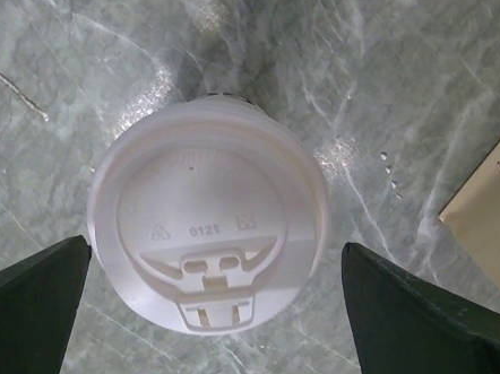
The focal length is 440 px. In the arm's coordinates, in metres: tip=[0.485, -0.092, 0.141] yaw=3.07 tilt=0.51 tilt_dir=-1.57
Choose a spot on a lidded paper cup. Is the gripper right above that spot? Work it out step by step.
Lidded paper cup: pixel (209, 234)
Where the gripper would land: (214, 239)
Offset right in the image ≈ -0.001 m
Offset up in the image ≈ 0.002 m
Image right, in the arm's axes = (cos(yaw), sin(yaw)) = (cos(3.07), sin(3.07)) = (-0.997, 0.072)
Image up, in the arm's axes = (-sin(yaw), cos(yaw)) = (-0.072, -0.997)
Move = offset right · image right + offset up · image up = -0.001 · (-0.997, 0.072) + 0.002 · (-0.072, -0.997) = (0.001, -0.002) m
Target = tip + move = (0.485, -0.092) + (0.001, -0.002) = (0.486, -0.094) m
Length of the move = √(0.001² + (-0.002)²) = 0.002 m
Lined up (within 0.02 m)? 0.002 < 0.02, so yes
